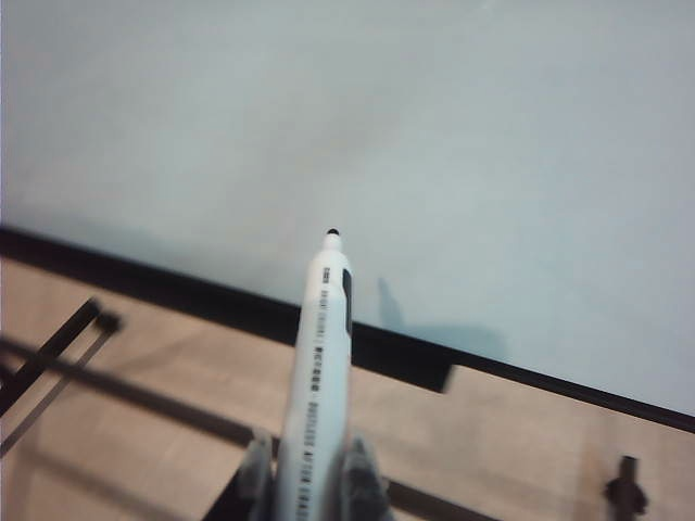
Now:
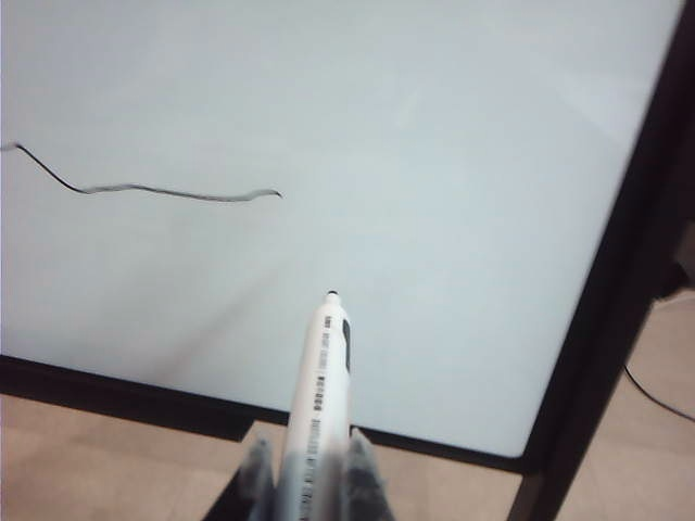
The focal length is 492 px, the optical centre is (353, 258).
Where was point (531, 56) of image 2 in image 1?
out of view
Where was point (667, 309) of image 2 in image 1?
out of view
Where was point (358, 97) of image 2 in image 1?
out of view
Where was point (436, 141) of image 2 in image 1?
out of view
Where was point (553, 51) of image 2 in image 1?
out of view
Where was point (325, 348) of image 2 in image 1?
moved
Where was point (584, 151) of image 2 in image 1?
out of view
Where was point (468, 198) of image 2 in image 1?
out of view
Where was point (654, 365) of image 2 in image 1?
out of view
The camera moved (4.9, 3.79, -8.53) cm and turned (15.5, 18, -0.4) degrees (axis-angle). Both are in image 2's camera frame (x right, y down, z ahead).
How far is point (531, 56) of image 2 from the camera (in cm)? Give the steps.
Match in image 1: out of view, so can't triangulate
Estimated depth ≈ 25.8 cm
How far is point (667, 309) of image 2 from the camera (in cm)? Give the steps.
Match in image 1: out of view, so can't triangulate
Estimated depth ≈ 188.6 cm
